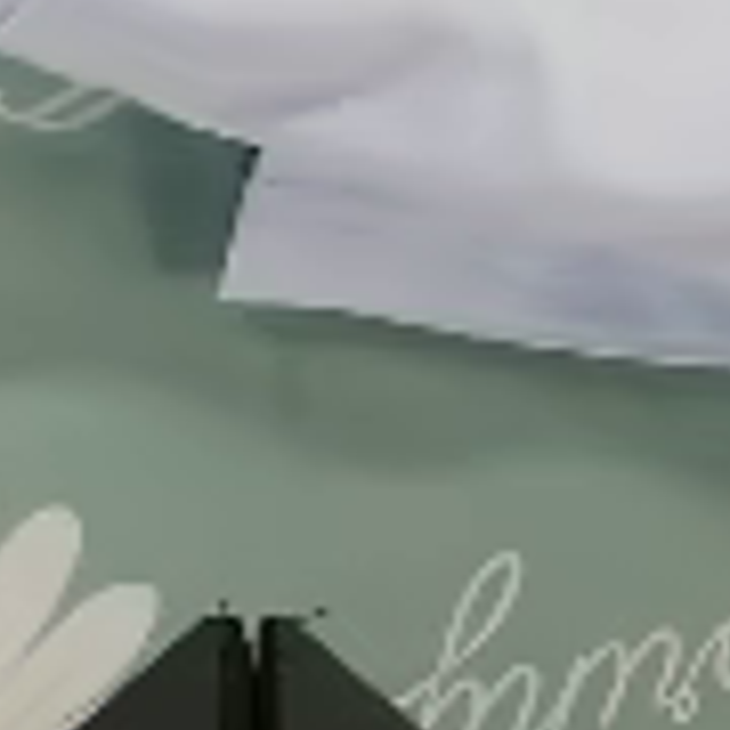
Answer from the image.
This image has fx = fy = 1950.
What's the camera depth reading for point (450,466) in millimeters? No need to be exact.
Roughly 347 mm
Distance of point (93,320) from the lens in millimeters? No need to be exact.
Roughly 322 mm
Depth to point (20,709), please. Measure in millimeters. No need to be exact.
Roughly 318 mm
